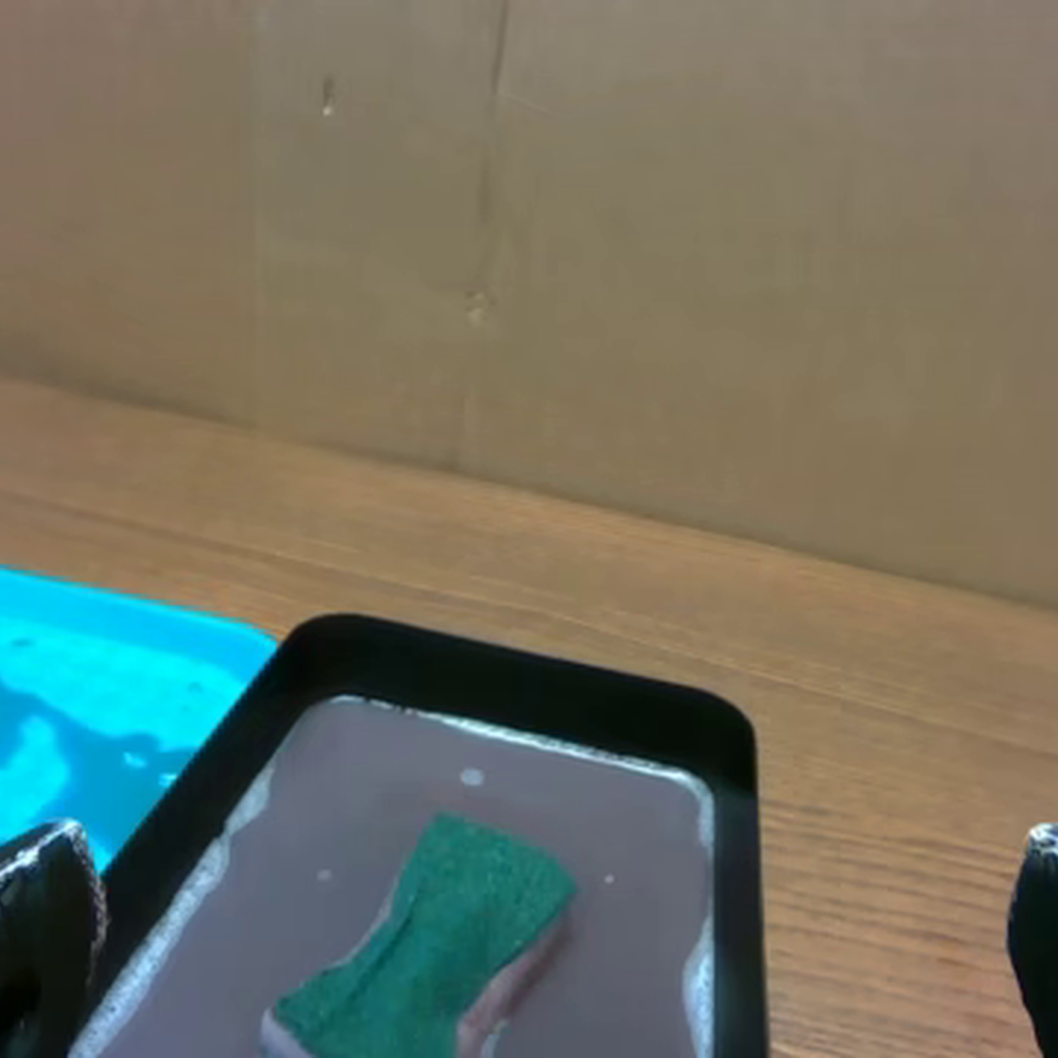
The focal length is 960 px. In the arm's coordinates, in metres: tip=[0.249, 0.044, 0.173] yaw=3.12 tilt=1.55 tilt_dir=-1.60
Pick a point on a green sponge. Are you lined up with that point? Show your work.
Green sponge: pixel (412, 1000)
Spot straight below the gripper: below the picture
Gap right in the picture ≈ -0.013 m
Gap up in the picture ≈ 0.106 m
Picture right, in the arm's axes = (cos(yaw), sin(yaw)) = (cos(3.12), sin(3.12)) = (-1.000, 0.022)
Picture up, in the arm's axes = (-sin(yaw), cos(yaw)) = (-0.022, -1.000)
Move = gap right × picture right + gap up × picture up = -0.013 × (-1.000, 0.022) + 0.106 × (-0.022, -1.000) = (0.011, -0.106) m
Target = tip + move = (0.249, 0.044) + (0.011, -0.106) = (0.260, -0.062) m
Length of the move = √(0.011² + (-0.106)²) = 0.107 m
Lined up (within 0.02 m)? 0.107 ≥ 0.02, so no
